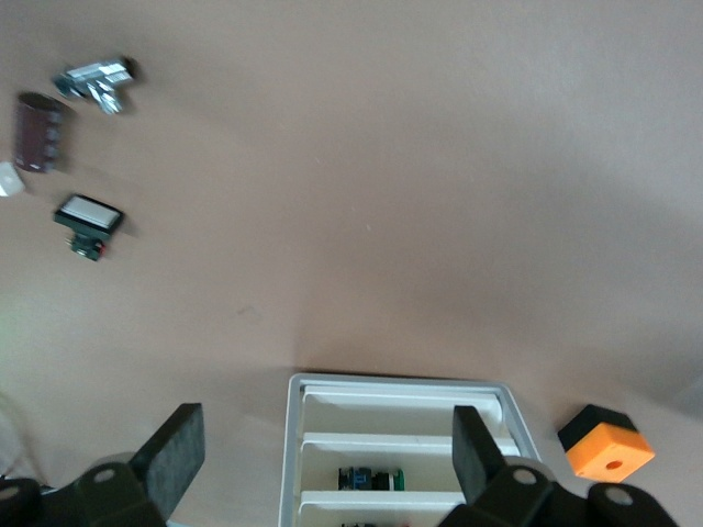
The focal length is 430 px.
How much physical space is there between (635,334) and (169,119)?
57.2cm

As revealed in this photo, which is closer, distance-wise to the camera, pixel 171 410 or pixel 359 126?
pixel 359 126

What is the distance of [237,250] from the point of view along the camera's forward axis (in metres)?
0.444

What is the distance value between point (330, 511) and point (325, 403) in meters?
0.135

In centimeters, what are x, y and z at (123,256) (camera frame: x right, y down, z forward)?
(-24.4, -1.2, 44.5)

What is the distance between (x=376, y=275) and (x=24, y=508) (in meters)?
0.384

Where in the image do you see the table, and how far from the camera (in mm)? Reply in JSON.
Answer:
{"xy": [242, 220], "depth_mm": 425}

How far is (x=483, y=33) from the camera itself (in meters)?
0.335

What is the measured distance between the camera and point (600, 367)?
0.555 metres

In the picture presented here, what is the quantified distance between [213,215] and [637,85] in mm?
399

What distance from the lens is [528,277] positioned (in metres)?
0.470

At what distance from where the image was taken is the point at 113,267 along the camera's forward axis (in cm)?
45.3

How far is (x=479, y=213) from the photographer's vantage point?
42.5 cm

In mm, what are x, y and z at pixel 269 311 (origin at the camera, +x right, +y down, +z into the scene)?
(-98, 50, 490)

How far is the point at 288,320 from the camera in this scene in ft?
1.634

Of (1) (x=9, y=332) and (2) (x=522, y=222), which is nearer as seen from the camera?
(2) (x=522, y=222)

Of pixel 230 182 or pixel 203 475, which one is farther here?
pixel 203 475

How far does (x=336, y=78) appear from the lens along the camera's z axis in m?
0.352
